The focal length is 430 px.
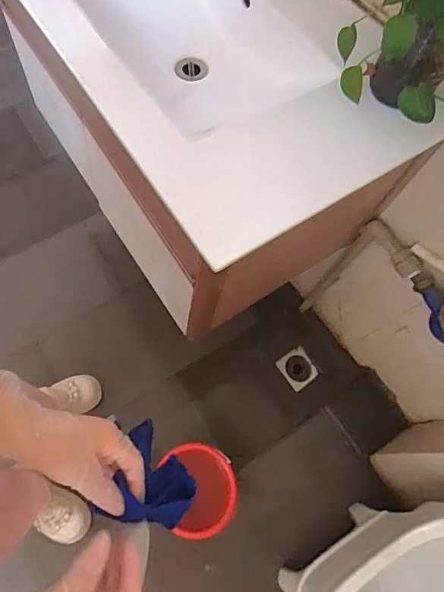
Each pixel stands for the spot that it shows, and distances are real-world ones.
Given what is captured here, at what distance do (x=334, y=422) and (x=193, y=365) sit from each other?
428 millimetres

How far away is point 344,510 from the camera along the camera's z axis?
1.231m

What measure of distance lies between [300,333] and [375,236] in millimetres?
530

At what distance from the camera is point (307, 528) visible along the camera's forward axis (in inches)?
48.83

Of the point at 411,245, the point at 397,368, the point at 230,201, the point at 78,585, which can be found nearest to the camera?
the point at 78,585

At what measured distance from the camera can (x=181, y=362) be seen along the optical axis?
1339 millimetres

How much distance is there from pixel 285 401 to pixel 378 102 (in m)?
0.921

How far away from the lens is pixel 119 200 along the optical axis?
1.090 m

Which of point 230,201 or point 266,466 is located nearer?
point 230,201

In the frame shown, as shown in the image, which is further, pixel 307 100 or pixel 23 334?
pixel 23 334

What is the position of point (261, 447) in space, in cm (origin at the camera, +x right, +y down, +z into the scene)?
(10.5, 42.3, 128.3)

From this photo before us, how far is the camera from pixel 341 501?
124.1cm

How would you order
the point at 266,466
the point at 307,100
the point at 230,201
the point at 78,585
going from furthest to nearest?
the point at 266,466, the point at 230,201, the point at 307,100, the point at 78,585

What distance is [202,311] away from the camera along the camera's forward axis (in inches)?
31.55

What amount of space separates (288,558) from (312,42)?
120.9cm

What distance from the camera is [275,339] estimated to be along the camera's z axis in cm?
137.4

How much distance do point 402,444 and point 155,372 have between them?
2.276 feet

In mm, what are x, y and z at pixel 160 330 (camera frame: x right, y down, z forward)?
(-198, 105, 1365)

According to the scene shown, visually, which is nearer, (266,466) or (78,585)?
(78,585)

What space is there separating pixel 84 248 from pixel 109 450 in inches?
45.84

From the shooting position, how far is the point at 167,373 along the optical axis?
133.2 cm

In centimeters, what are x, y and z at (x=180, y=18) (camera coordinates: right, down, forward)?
(-8.9, -59.3, 86.0)

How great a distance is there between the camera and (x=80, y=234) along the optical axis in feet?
4.688
